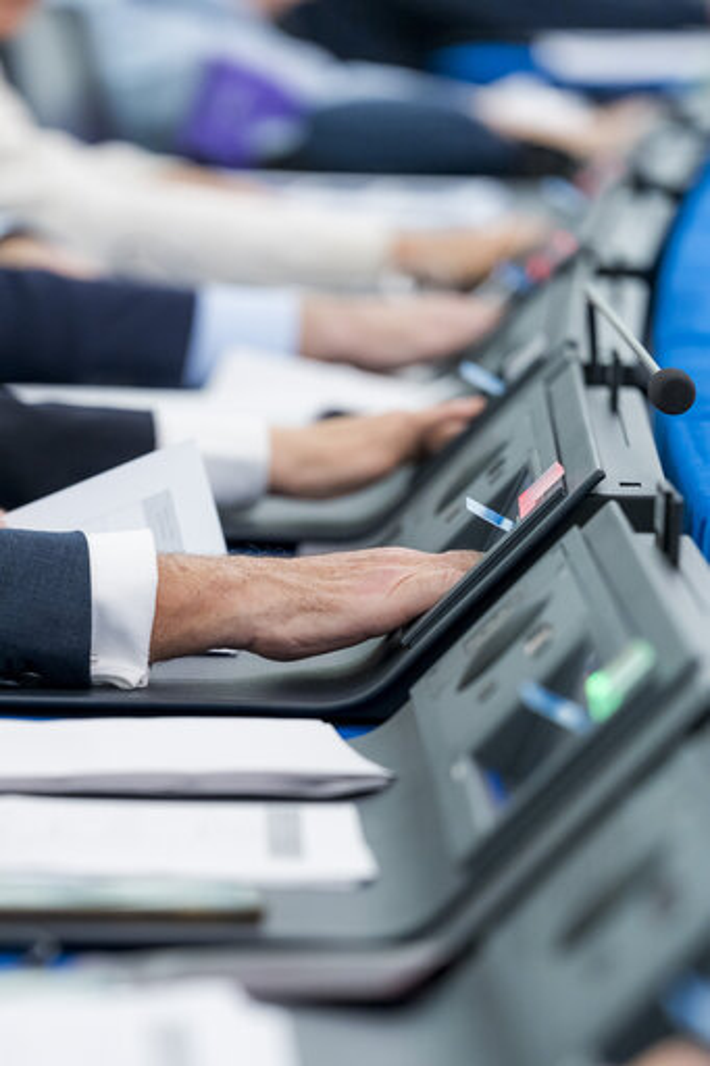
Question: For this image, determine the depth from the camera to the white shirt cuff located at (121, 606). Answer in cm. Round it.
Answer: Close to 148cm.

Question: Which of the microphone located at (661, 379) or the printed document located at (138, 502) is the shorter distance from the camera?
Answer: The microphone, it seems.

